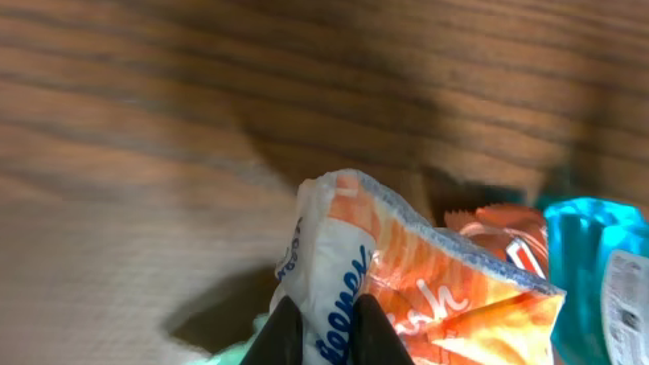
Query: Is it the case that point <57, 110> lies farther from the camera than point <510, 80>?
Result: No
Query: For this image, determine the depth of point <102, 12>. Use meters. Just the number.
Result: 0.148
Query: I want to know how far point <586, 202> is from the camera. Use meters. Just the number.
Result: 0.178
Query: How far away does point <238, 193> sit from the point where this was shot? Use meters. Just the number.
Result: 0.167
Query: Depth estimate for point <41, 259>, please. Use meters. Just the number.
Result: 0.155
